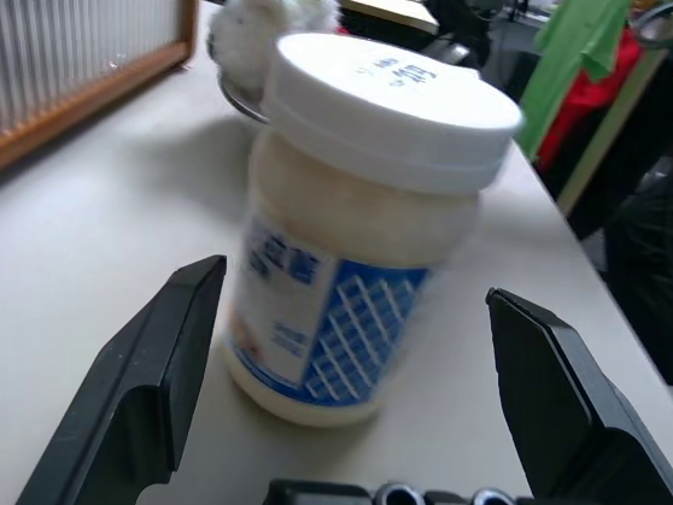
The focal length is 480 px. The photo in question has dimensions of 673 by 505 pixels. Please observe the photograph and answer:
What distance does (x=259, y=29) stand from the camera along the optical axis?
225mm

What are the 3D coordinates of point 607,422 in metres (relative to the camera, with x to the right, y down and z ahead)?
(0.040, 0.025, 0.070)

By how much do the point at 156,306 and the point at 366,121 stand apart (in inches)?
1.99

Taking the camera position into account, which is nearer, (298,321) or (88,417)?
(88,417)

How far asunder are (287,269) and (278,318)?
0.050 ft

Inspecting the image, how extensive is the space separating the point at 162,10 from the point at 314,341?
29.9 centimetres

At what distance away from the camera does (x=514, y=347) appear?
3.89 inches

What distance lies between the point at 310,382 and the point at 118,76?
245 mm

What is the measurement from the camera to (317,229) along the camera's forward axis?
9.8cm

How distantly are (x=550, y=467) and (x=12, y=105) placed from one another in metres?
0.236

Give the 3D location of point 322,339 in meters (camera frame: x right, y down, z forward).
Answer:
(-0.003, 0.020, 0.112)

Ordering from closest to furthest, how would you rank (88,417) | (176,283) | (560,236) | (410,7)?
1. (88,417)
2. (176,283)
3. (560,236)
4. (410,7)

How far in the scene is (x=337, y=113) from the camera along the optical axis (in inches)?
3.57

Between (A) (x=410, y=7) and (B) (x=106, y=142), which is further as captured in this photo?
(A) (x=410, y=7)

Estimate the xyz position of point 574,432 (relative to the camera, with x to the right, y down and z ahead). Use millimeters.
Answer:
(37, 28, 74)

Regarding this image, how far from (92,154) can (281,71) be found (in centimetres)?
16.2

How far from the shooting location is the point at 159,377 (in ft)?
0.225

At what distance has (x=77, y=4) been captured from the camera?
23.3 cm

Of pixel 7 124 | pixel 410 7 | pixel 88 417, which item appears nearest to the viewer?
pixel 88 417

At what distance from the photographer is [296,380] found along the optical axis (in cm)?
12.1

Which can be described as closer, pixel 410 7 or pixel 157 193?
pixel 157 193

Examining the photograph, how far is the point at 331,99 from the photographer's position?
0.297 feet

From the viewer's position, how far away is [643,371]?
0.638ft
